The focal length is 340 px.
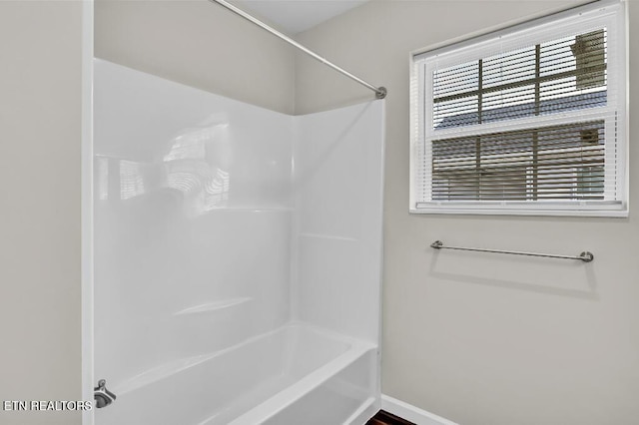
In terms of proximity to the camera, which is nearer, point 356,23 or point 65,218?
point 65,218

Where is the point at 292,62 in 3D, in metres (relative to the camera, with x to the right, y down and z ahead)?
(-0.21, -1.15, 2.62)

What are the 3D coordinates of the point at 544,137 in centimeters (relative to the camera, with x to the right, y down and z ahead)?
(109, -37, 167)

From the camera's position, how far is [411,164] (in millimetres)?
2039

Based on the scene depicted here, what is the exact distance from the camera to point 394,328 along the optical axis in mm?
2131

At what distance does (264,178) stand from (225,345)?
1095 millimetres

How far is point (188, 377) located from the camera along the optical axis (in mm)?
1871

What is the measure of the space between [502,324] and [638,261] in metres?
0.63

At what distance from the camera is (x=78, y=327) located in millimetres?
702

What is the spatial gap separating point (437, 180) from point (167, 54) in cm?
167

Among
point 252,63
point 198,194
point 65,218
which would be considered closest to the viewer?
point 65,218

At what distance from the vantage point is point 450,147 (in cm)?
195

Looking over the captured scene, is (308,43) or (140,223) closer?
(140,223)

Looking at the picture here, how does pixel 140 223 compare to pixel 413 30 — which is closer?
pixel 140 223

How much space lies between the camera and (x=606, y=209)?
1.49 metres

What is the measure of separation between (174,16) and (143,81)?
0.50 m

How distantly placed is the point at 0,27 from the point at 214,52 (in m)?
1.66

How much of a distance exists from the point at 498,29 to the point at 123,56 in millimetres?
1907

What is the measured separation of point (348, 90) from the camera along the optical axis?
2295mm

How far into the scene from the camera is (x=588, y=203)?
1554mm

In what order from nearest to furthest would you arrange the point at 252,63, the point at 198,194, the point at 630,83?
the point at 630,83 < the point at 198,194 < the point at 252,63

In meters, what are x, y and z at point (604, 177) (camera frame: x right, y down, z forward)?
(1.27, -0.16, 1.52)

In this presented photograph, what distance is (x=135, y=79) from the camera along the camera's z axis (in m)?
1.68
